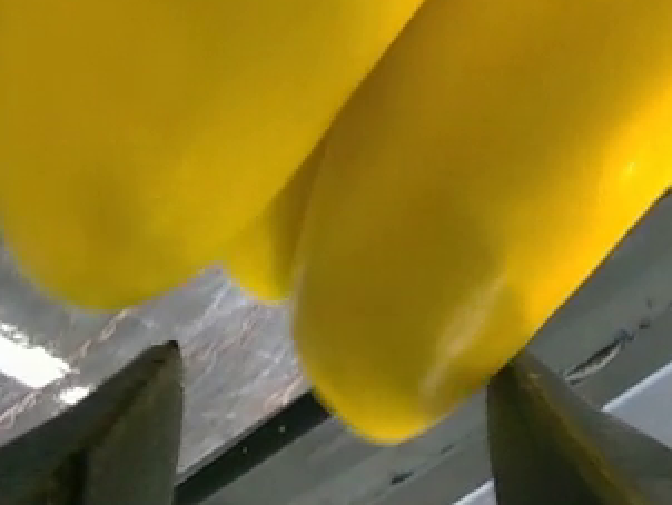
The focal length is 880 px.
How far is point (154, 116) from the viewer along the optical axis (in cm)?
8.8

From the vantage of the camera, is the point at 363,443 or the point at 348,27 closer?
the point at 348,27

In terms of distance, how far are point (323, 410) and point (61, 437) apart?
0.157 m

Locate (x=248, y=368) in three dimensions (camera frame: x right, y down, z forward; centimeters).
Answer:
(-2.2, 2.9, 21.9)

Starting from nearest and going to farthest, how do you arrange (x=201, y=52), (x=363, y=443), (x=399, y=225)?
1. (x=201, y=52)
2. (x=399, y=225)
3. (x=363, y=443)

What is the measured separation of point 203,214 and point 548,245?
4.1 cm

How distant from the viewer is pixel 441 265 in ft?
0.360

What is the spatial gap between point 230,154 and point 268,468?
0.609 feet

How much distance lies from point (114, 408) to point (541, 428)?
0.054 metres

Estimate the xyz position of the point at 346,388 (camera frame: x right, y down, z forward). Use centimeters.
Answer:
(0.1, 2.0, 12.8)

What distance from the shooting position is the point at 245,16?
82 millimetres

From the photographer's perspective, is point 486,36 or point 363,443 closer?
point 486,36

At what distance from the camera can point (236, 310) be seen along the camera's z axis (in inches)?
7.84

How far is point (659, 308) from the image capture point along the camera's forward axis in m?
0.300

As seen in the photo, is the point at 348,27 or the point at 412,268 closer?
the point at 348,27

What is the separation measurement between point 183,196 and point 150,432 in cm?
4.3

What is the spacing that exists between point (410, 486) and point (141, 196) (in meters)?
0.245

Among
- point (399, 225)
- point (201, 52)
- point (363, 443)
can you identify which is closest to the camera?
point (201, 52)

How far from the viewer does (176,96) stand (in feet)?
0.286

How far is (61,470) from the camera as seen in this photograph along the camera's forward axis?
0.300ft

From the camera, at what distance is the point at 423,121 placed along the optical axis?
0.336ft

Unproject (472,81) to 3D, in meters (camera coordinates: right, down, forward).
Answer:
(0.015, -0.019, 0.098)

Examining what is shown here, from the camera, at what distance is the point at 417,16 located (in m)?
0.099
